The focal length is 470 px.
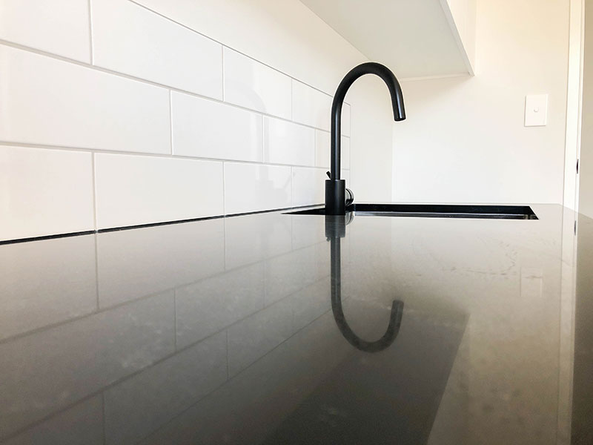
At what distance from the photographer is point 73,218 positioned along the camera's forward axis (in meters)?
0.63

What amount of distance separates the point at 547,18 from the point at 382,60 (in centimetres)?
68

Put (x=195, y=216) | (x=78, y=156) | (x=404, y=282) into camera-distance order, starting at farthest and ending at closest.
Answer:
1. (x=195, y=216)
2. (x=78, y=156)
3. (x=404, y=282)

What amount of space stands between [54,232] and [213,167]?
365 millimetres

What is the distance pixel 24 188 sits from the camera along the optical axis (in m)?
0.57

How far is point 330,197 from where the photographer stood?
1.16m

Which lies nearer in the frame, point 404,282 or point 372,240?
point 404,282

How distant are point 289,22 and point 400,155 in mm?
1091

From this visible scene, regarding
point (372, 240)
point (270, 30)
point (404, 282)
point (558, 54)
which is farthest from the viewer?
point (558, 54)

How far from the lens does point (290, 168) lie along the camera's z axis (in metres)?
1.23

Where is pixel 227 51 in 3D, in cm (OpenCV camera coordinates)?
(-14, -35, 96)

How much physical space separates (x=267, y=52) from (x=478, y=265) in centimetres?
91

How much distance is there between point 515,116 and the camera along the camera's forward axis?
1.93m

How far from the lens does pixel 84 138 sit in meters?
0.64

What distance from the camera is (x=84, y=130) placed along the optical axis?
0.64m

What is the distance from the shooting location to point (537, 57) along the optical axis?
74.4 inches

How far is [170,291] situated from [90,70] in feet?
1.67

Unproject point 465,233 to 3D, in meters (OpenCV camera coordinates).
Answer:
(0.21, 0.01, 0.60)

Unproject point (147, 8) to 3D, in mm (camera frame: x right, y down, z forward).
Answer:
(-238, -343, 755)

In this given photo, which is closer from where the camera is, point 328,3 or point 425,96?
point 328,3

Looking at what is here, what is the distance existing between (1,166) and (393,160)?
1.83 m

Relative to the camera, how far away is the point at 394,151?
85.7 inches

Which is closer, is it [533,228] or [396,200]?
[533,228]
